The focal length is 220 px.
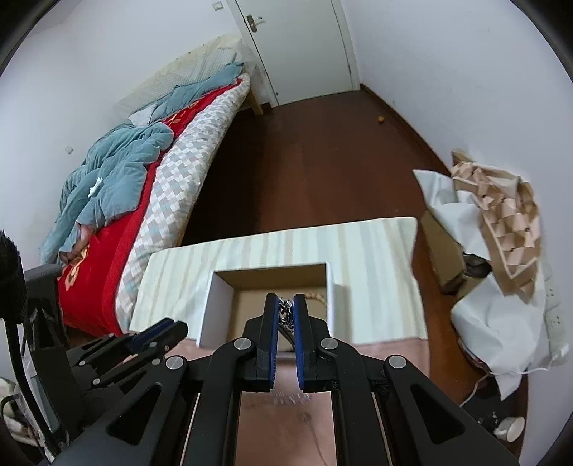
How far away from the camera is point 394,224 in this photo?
367mm

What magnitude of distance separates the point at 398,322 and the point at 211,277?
0.940ft

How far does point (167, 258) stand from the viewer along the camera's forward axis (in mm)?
484

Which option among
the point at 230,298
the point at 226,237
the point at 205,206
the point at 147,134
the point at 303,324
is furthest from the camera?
the point at 205,206

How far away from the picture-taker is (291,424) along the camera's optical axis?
23.2 cm

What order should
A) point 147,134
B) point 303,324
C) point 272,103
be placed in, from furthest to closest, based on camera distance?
1. point 272,103
2. point 147,134
3. point 303,324

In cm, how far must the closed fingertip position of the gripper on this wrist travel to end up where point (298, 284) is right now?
21.1

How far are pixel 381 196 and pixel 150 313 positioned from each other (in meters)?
1.012

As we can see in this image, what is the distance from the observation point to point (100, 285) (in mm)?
428

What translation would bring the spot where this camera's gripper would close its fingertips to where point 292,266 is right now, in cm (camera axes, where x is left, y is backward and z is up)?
(-1.0, -16.7, 0.6)

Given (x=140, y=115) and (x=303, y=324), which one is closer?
(x=303, y=324)

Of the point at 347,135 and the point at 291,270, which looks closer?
the point at 291,270

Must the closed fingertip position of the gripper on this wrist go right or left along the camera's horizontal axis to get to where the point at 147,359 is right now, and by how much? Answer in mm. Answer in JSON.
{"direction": "left", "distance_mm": 106}

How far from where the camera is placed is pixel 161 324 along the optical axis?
0.182 m

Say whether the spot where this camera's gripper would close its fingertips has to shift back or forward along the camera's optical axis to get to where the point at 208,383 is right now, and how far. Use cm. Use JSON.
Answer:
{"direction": "back", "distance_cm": 7.3}

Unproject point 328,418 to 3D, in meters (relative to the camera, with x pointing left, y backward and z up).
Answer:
(-0.060, -0.225, -0.235)

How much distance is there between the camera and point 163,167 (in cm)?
71.0

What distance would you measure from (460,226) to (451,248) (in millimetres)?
75

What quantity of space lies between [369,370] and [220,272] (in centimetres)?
29.3

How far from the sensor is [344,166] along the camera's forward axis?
3.765ft

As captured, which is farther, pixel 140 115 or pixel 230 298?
pixel 140 115

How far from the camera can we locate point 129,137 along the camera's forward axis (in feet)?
2.600

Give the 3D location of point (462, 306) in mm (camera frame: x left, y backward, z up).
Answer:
(-545, -494, -193)

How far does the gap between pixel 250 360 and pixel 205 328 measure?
0.817 ft

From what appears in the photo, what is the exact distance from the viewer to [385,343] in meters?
0.261

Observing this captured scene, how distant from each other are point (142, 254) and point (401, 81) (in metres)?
1.559

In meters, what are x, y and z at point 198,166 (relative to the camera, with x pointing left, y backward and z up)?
(0.314, -0.729, 0.279)
